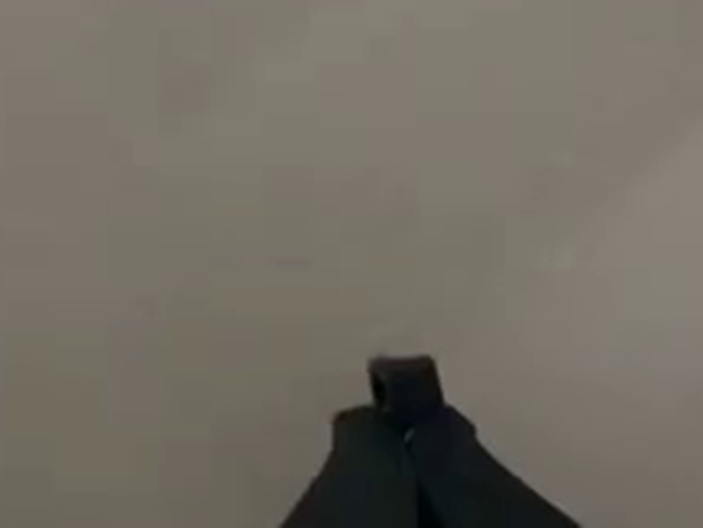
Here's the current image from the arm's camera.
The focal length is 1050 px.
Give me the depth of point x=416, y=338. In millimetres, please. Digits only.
128
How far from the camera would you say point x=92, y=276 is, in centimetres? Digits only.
12.9
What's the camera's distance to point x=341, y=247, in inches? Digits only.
5.2
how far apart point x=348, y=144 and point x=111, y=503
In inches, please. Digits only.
2.1
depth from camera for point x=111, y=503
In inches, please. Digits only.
4.8
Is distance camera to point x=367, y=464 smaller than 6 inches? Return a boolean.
true
